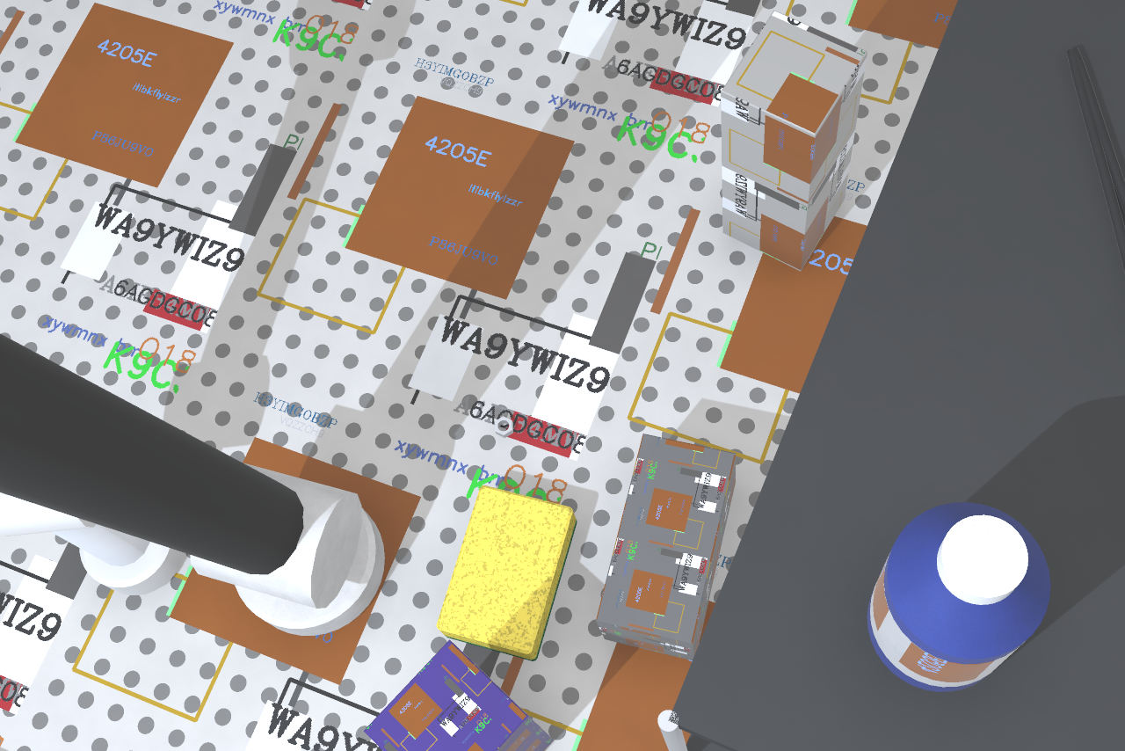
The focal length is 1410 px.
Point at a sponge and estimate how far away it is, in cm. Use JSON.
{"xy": [507, 572], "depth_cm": 96.3}
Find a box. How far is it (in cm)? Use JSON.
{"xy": [667, 547], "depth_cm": 91.8}
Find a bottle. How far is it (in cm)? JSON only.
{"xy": [957, 596], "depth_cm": 50.9}
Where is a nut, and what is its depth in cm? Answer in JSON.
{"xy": [500, 423], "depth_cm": 103.3}
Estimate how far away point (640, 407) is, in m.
1.03
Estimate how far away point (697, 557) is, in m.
0.91
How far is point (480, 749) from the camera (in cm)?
82.7
